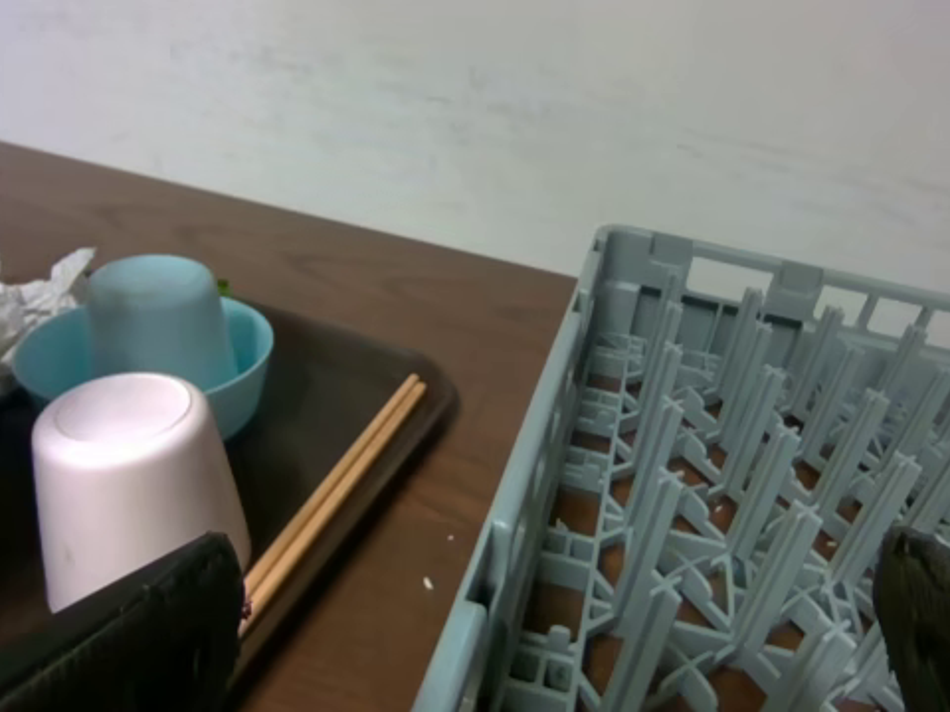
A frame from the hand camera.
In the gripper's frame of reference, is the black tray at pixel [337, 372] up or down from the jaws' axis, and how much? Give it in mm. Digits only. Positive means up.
-113

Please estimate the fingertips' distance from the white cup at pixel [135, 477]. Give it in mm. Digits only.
182

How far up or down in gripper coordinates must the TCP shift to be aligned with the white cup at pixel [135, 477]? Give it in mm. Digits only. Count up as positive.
-56

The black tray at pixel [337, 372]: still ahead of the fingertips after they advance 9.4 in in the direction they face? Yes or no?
Yes

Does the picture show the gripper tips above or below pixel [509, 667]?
Above

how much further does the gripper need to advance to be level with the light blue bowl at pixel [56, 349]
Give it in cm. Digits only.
21.9

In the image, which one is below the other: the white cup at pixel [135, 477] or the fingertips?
The fingertips

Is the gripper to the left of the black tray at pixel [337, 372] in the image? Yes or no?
No

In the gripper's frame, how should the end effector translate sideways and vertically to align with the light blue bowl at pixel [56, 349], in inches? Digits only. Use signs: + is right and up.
-9.8, -2.4

